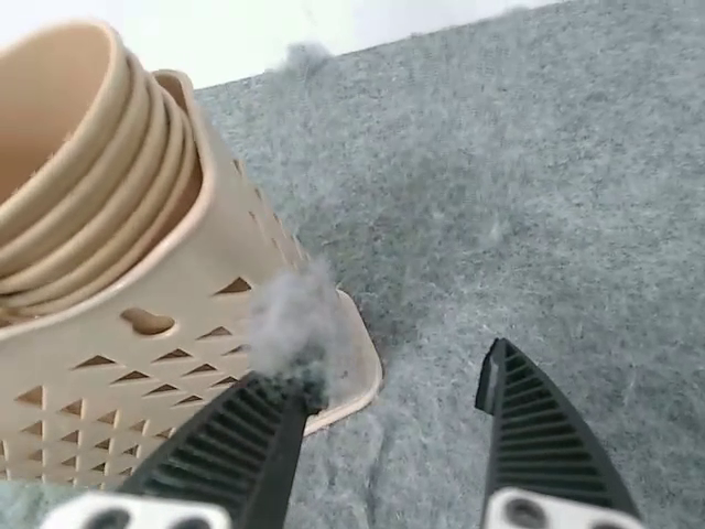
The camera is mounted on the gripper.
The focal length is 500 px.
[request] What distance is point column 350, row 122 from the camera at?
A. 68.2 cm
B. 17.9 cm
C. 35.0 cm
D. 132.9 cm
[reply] C. 35.0 cm
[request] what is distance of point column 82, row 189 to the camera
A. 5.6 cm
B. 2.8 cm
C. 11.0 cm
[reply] C. 11.0 cm
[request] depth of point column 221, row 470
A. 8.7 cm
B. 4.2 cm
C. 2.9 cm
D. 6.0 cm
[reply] A. 8.7 cm
